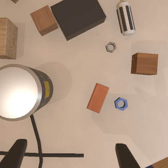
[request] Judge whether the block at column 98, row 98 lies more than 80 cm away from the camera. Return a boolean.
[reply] false
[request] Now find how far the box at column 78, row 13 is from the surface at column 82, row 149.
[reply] 22.6 cm
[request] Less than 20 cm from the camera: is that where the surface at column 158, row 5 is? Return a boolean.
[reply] false
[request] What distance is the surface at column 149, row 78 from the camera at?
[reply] 35.4 cm
